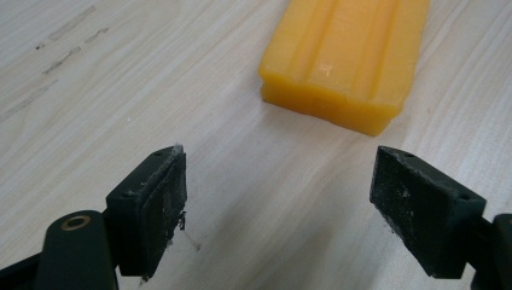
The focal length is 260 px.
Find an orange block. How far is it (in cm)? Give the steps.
Position in the image: (344, 57)
Endpoints: (274, 30), (413, 72)
Size in the image = √((413 − 274)² + (72 − 30)²) = 145 px
Real size ≈ 6.9 cm
Depth = focal length × real size / size in the image = 260 × 6.9 / 145 = 12.4 cm
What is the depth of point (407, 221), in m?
0.079
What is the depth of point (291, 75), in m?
0.124
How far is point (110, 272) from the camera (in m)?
0.049
